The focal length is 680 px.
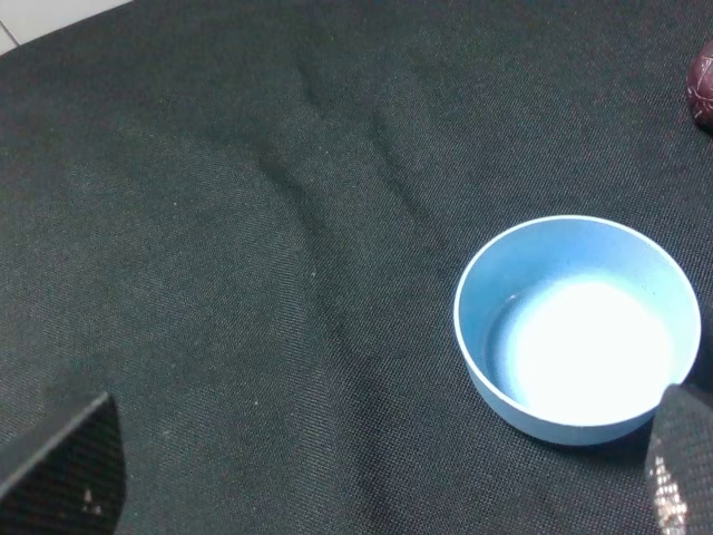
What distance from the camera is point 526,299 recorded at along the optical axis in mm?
391

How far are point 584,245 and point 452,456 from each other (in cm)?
13.4

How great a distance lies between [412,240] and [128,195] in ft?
0.72

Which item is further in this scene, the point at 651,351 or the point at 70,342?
the point at 70,342

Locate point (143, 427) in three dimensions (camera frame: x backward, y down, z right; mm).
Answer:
(-403, 96, -126)

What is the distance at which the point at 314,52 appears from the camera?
0.55 meters

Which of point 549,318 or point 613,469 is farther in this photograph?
point 549,318

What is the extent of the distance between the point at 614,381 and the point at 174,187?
326mm

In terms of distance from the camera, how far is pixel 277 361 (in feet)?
1.34

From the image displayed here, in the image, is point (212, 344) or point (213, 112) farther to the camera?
point (213, 112)

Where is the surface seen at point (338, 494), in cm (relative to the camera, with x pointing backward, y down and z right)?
(-36.0, 12.1, -1.0)

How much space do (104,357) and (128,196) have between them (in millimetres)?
130

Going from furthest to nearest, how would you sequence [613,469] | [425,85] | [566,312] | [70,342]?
[425,85]
[70,342]
[566,312]
[613,469]

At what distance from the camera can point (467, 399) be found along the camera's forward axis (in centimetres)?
37.4

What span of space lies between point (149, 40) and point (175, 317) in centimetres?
28.7

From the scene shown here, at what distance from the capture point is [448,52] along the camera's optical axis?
20.55 inches

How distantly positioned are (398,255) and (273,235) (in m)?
0.09

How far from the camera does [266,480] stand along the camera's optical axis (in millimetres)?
371

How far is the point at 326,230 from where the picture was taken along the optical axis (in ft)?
1.49

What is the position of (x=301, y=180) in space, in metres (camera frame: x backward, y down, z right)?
(-0.481, -0.060, -0.039)

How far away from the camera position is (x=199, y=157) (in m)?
0.51

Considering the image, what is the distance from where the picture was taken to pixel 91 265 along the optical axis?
0.48 m

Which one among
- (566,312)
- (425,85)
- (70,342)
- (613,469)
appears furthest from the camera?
(425,85)
